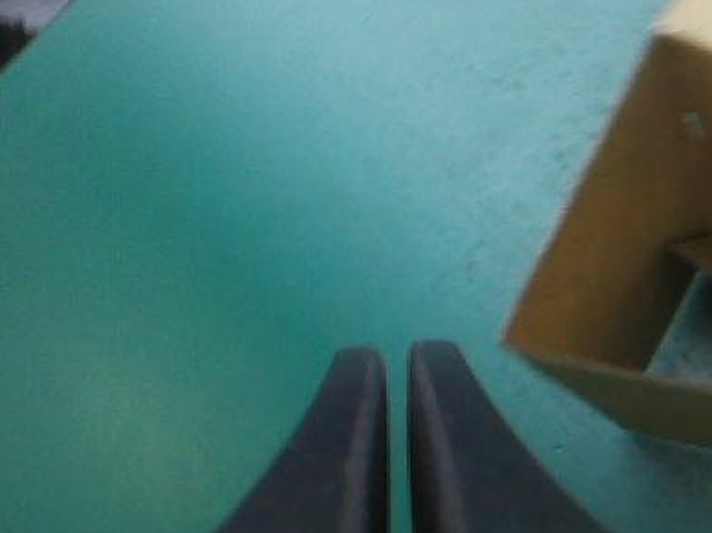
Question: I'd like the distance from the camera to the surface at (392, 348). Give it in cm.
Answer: Around 45.9 centimetres.

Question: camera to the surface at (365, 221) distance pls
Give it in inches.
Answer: Roughly 19.0 inches.

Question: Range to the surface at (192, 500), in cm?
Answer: It's about 47.9 centimetres away.

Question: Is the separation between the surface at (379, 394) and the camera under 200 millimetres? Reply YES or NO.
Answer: YES.

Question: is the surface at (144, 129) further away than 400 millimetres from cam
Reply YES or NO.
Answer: YES.

